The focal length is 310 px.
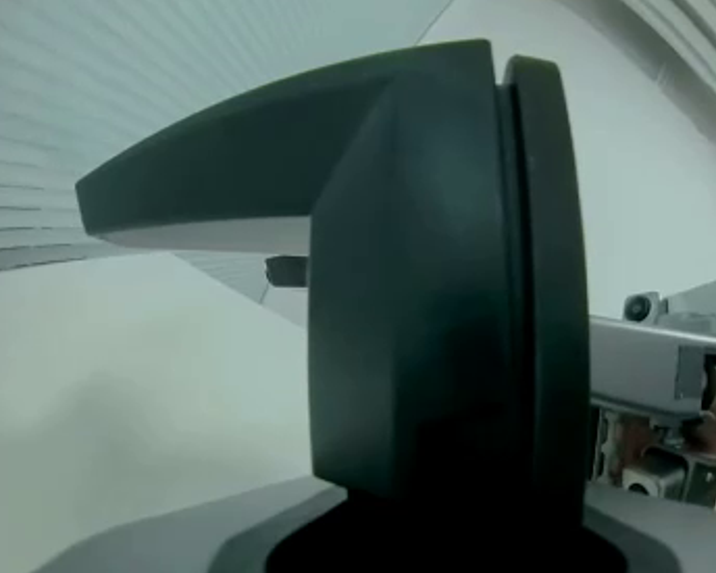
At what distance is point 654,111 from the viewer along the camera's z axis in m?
1.174

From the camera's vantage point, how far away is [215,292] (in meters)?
0.508

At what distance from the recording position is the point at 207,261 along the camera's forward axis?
29.71 inches

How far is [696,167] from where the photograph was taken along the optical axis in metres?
1.159

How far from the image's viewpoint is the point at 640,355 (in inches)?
2.78

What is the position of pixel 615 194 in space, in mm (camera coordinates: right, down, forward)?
(1264, -515, 1234)

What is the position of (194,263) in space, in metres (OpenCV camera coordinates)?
(-0.366, -0.055, 0.705)

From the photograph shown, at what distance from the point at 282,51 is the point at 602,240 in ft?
5.066

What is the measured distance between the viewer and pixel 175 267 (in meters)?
0.526

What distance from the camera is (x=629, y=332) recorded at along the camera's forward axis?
74 mm

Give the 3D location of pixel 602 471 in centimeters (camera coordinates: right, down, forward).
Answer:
(11.5, 9.1, 10.6)

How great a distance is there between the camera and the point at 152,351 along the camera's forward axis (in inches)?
12.95

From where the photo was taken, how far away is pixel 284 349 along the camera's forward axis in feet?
1.450
